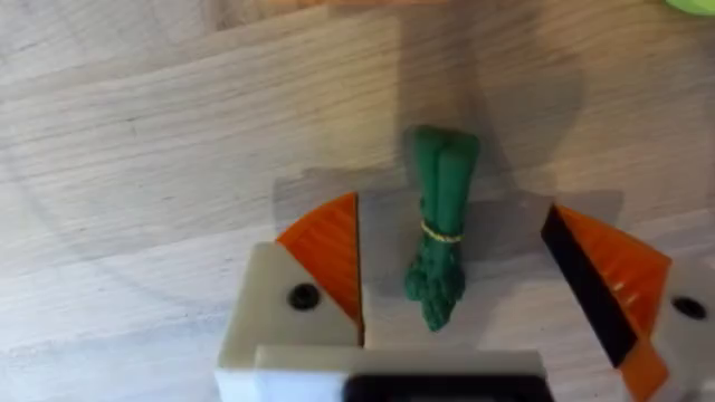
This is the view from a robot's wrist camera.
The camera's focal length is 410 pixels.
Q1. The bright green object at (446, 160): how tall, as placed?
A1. approx. 3 centimeters

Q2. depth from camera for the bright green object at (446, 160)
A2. approx. 18 centimeters

